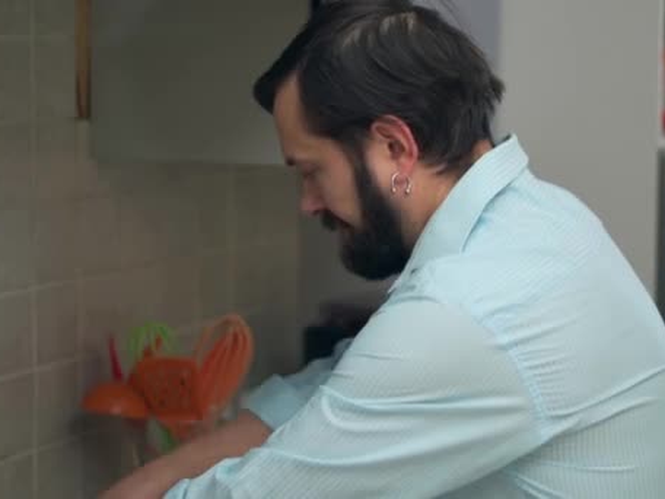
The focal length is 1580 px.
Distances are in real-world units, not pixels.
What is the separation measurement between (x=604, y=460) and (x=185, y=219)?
0.87m

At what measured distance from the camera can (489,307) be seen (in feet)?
4.08

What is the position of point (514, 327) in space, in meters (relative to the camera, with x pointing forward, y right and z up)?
(1.25, 0.14, -0.06)

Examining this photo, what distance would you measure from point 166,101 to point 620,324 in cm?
71

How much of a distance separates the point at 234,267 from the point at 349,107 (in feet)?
2.77

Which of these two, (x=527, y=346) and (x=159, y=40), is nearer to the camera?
(x=527, y=346)

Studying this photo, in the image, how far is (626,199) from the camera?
6.53 ft

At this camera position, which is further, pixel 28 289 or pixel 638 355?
pixel 28 289

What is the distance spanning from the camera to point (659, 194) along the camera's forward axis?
200 centimetres

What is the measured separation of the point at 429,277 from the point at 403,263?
17cm

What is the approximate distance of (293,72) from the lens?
138cm

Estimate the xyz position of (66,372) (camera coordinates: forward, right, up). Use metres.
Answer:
(1.88, -0.32, -0.15)

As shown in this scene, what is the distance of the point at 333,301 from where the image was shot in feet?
7.35

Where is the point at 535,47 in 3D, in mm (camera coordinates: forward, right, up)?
(1955, 252, 251)

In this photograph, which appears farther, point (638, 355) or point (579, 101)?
point (579, 101)

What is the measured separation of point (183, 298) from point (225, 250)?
108 millimetres

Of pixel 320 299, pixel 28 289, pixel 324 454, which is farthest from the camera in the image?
pixel 320 299

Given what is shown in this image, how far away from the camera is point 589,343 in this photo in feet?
4.24

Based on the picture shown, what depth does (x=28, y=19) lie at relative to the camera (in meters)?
1.76

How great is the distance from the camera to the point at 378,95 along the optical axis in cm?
134

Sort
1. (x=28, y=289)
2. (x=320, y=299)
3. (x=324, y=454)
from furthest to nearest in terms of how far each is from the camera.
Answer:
1. (x=320, y=299)
2. (x=28, y=289)
3. (x=324, y=454)

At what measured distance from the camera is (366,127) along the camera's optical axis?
1.35 m

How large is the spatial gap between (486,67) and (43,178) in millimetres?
599
